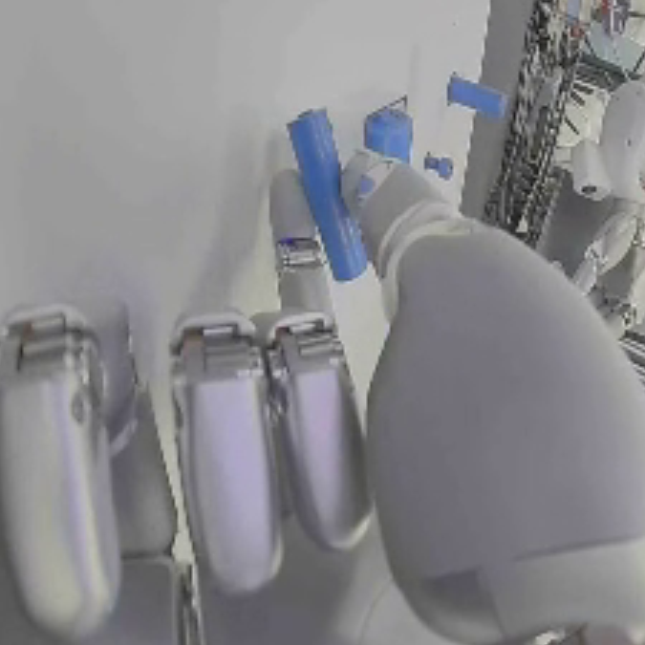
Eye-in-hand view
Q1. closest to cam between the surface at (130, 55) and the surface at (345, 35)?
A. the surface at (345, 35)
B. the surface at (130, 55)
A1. B. the surface at (130, 55)

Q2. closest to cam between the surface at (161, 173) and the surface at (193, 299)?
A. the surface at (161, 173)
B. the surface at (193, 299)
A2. A. the surface at (161, 173)

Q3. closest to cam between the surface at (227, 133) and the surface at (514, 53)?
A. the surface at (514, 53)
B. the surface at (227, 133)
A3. B. the surface at (227, 133)

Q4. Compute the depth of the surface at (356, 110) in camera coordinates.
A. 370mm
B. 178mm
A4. B. 178mm

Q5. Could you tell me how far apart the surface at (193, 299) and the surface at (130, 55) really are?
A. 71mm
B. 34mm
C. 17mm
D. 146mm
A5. A. 71mm

